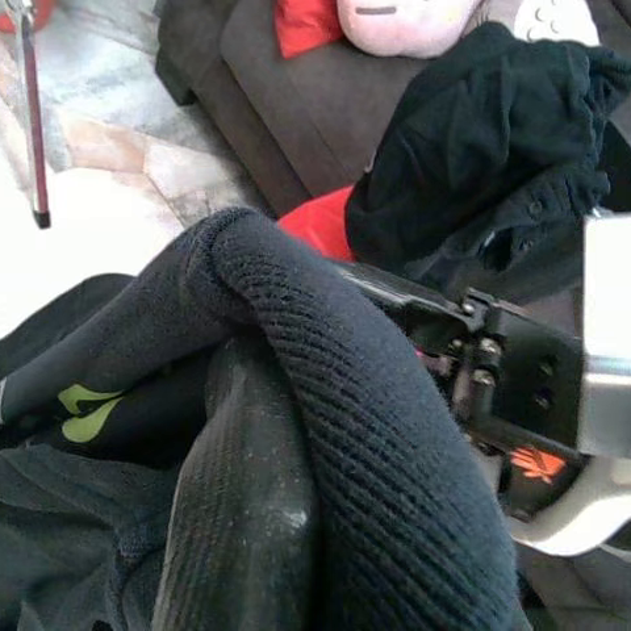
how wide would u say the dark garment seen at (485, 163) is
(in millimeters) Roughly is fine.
216

